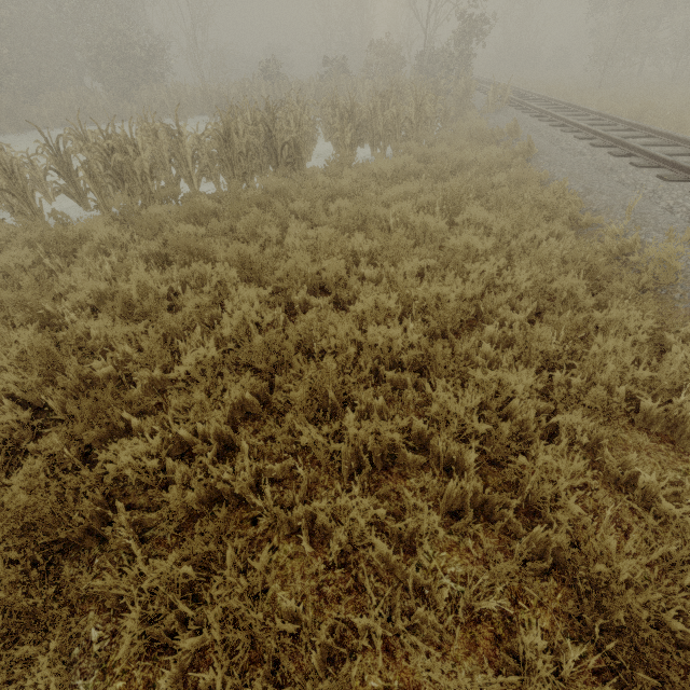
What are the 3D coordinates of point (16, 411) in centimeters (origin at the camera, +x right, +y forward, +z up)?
(-314, 329, -63)

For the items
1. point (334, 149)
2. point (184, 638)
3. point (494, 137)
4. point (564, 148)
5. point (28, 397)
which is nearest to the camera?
point (184, 638)

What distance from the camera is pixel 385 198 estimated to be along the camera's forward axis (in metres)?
7.56

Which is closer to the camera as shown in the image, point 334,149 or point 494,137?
point 494,137

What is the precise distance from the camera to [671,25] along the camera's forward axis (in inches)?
797

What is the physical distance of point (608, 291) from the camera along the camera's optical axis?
4703mm

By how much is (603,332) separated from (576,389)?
1.77 m

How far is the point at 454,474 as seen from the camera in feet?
9.16

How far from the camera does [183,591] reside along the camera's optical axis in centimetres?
238

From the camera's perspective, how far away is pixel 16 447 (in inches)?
126

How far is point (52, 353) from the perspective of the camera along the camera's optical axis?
12.3 feet

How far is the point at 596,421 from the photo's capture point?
10.4ft

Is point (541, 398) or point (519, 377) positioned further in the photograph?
point (541, 398)

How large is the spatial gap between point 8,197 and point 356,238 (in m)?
8.78

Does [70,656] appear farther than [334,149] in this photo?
No

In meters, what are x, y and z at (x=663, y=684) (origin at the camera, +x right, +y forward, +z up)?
(1.85, 2.00, -1.96)

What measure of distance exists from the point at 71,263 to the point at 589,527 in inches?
321

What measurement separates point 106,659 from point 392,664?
6.03 feet

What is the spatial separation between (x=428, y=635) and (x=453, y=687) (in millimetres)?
269

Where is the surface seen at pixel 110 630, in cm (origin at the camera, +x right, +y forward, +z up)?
(-159, 233, -193)

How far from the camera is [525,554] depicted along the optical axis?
234 centimetres

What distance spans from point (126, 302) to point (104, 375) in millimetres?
1213

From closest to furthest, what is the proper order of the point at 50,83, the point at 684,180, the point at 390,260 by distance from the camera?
the point at 390,260 → the point at 684,180 → the point at 50,83
